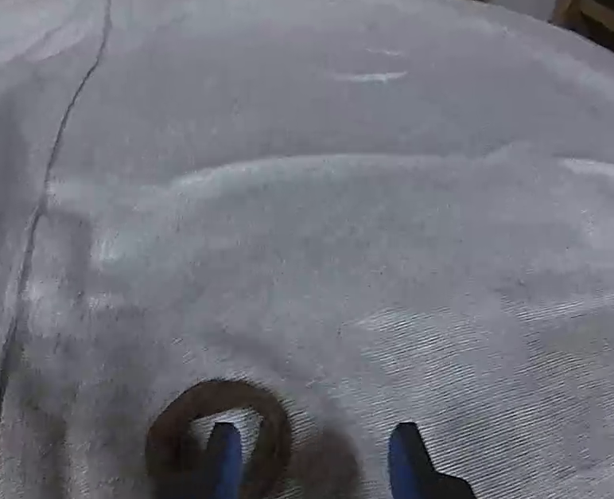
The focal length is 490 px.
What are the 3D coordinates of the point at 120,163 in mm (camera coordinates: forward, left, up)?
(258, 104, 50)

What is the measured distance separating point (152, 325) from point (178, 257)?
3.8cm

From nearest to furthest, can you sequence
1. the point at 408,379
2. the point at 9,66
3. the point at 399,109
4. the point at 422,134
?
the point at 408,379 → the point at 422,134 → the point at 399,109 → the point at 9,66

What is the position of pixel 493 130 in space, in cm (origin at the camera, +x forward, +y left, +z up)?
(30.4, -12.4, 8.3)

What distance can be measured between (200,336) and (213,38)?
1.090 ft

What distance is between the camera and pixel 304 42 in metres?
0.406

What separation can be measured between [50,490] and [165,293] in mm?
94

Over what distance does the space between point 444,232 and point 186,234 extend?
0.397ft

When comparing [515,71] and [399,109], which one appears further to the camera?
[515,71]

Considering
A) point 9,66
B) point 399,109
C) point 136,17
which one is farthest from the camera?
point 136,17

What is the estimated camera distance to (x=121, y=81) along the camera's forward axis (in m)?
0.341

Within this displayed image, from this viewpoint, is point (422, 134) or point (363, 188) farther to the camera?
point (422, 134)

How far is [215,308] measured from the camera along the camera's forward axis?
0.190 metres

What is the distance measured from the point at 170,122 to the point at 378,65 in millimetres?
176

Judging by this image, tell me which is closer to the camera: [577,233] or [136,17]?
[577,233]

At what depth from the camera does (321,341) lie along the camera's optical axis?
179mm

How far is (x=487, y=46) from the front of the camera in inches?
17.69

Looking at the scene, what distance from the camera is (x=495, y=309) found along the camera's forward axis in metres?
0.194

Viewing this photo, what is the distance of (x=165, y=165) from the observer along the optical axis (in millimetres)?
256

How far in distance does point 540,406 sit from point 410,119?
203 mm

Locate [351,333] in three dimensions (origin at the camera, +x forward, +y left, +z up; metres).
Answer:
(0.182, -0.017, -0.032)

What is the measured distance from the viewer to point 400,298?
195 mm

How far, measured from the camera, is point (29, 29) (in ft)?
1.345
